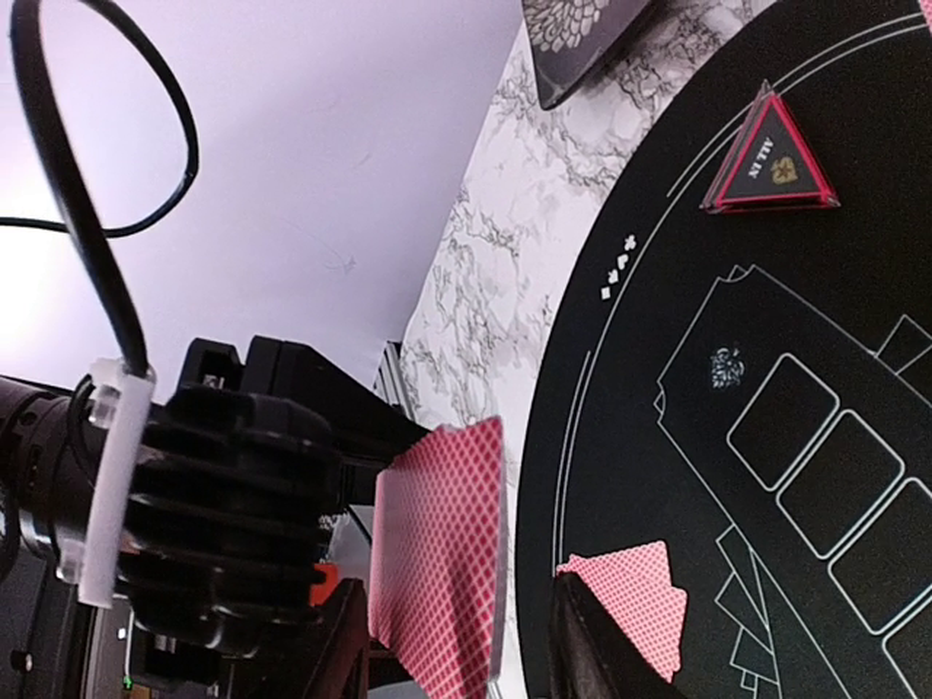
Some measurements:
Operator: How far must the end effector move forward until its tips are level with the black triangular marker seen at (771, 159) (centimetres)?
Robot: 12.8 cm forward.
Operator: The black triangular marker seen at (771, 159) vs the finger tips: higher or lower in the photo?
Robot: In the photo, the black triangular marker seen at (771, 159) appears higher than the finger tips.
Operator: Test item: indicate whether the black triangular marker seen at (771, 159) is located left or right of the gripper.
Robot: It's right for the black triangular marker seen at (771, 159).
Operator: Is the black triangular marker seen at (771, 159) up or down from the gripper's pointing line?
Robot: For pointing at the black triangular marker seen at (771, 159), the required vertical shift in the gripper frame is up.
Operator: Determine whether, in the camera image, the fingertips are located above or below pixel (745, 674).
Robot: In the camera image, the fingertips are above pixel (745, 674).
